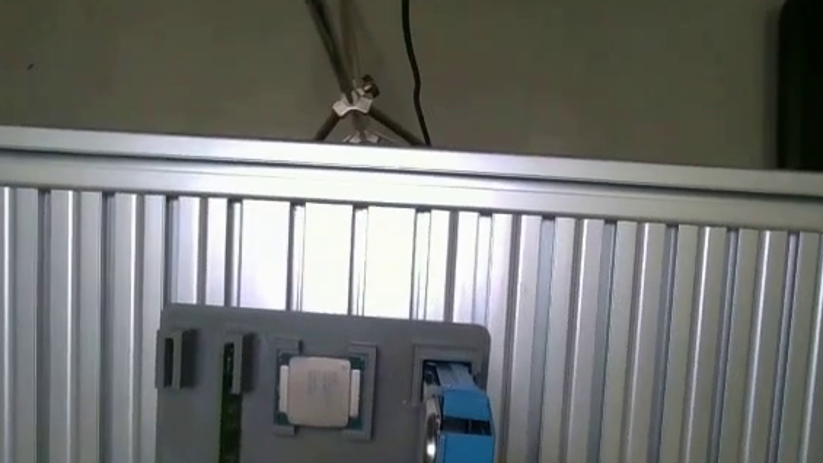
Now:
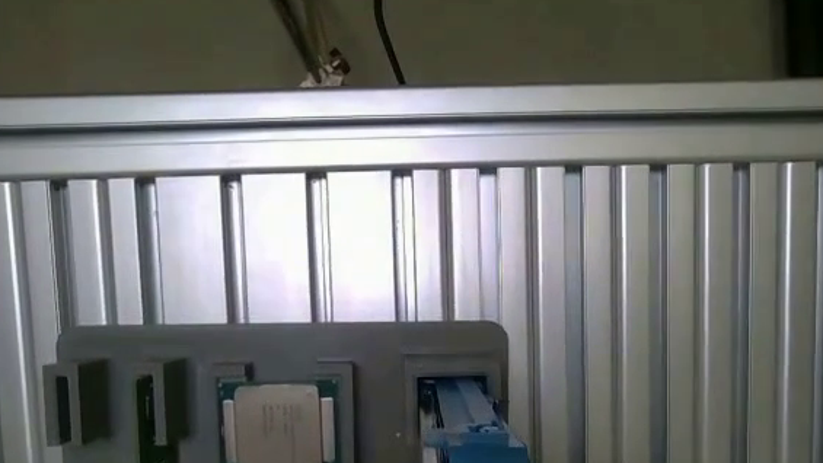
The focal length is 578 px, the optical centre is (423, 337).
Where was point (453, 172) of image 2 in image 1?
[462, 213]
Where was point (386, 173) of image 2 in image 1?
[412, 210]
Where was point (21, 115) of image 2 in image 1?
[150, 146]
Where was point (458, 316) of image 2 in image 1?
[455, 319]
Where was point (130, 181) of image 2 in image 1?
[224, 200]
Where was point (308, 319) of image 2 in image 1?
[345, 311]
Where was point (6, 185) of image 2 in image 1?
[134, 196]
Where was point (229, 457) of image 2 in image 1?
[281, 407]
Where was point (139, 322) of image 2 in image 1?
[221, 303]
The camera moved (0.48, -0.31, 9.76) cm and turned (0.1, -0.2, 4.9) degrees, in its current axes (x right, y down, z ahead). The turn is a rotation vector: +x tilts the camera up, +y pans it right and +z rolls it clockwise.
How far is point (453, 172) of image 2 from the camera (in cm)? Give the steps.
Match in image 1: (462, 213)
Lens distortion: small
Without the rotation = (462, 213) rotated by (-0.1, 0.2, -4.9) degrees = (453, 211)
Parallax in y = 211 - 172 = 39 px
Pixels from centre = 211 - 337 = -126 px
Depth = (focal length * move down - pixels from centre * move ahead) / parallax = (578 * (-0.31) - (-126) * 9.76) / 39 = (-179.18 - (-1229.76)) / 39 = 1050.58 / 39 = 26.9 cm
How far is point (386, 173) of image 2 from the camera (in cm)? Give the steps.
Match in image 1: (412, 210)
Lens distortion: small
Without the rotation = (412, 210) rotated by (-0.1, 0.2, -4.9) degrees = (403, 212)
Parallax in y = 212 - 173 = 39 px
Pixels from centre = 212 - 337 = -125 px
Depth = (focal length * move down - pixels from centre * move ahead) / parallax = (578 * (-0.31) - (-125) * 9.76) / 39 = (-179.18 - (-1220)) / 39 = 1040.82 / 39 = 26.7 cm
